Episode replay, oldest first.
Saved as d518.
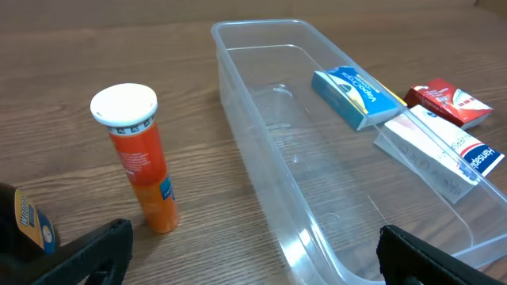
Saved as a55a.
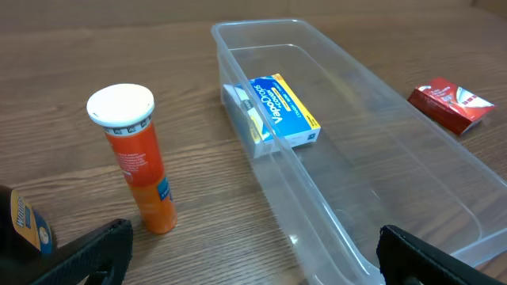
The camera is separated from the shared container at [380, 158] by 285 millimeters.
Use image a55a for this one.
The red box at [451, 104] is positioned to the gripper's right.
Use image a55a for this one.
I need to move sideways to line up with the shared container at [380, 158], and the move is 141 millimeters right.
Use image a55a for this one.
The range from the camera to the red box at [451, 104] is 352 millimeters.
